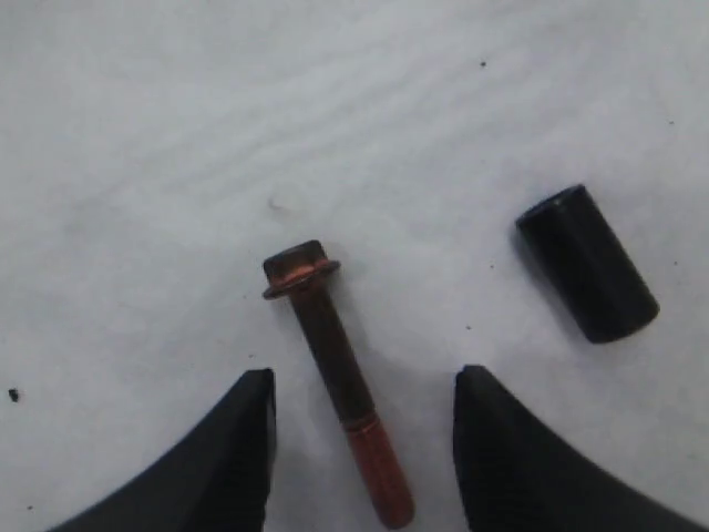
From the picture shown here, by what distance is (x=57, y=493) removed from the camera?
0.158m

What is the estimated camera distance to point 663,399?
14.0 cm

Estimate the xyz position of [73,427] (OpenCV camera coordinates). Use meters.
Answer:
(-0.082, 0.053, 0.157)

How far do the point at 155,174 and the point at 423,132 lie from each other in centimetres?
7.4

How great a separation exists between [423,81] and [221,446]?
0.348 feet

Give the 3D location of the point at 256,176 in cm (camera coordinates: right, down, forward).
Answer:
(-2.8, -1.8, 14.8)

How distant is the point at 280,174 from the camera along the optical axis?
14.7cm

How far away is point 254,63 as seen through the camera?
14.6 cm

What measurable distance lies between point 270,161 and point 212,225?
0.024 m

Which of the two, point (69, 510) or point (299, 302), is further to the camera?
point (69, 510)

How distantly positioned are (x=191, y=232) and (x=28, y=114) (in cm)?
5.7

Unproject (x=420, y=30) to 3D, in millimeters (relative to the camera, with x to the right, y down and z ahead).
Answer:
(16, -55, 141)

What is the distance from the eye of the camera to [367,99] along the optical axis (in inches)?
5.65

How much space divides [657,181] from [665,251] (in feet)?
0.058

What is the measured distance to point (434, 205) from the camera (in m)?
0.143

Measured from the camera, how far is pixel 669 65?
0.135m

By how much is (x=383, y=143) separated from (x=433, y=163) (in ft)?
0.047

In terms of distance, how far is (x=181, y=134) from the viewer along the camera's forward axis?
5.87 inches

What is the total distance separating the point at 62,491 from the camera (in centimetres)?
15.8
